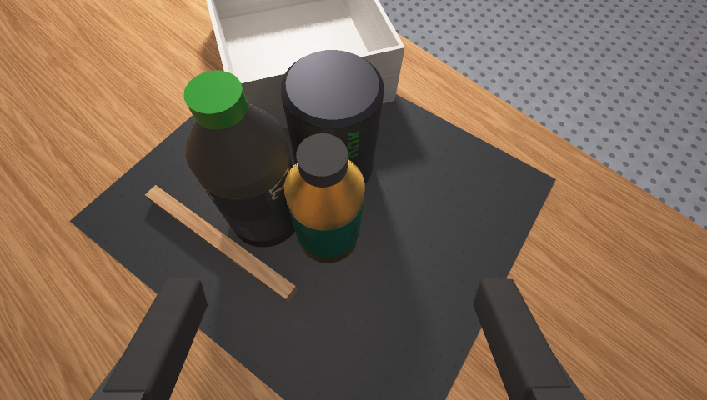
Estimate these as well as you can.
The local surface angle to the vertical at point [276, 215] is 0 degrees.
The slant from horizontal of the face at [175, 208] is 0 degrees.
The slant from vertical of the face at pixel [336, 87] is 90 degrees.
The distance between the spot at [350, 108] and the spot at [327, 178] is 0.065 metres.
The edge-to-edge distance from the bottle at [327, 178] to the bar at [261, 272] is 0.028 metres.
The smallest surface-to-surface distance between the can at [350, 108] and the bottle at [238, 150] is 0.012 metres.
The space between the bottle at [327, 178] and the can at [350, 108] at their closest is 0.007 metres.
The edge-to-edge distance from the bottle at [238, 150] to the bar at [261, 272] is 0.006 metres.
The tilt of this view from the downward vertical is 27 degrees.
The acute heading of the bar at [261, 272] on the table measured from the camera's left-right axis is 34 degrees.
